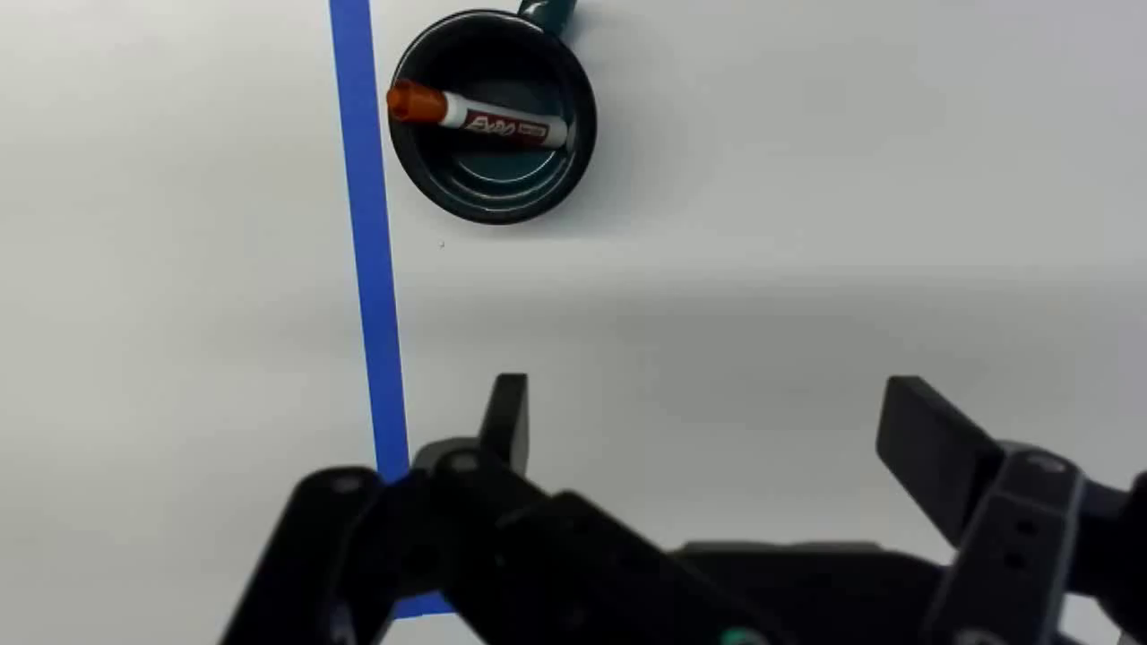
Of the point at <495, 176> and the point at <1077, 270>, the point at <1077, 270> is lower.
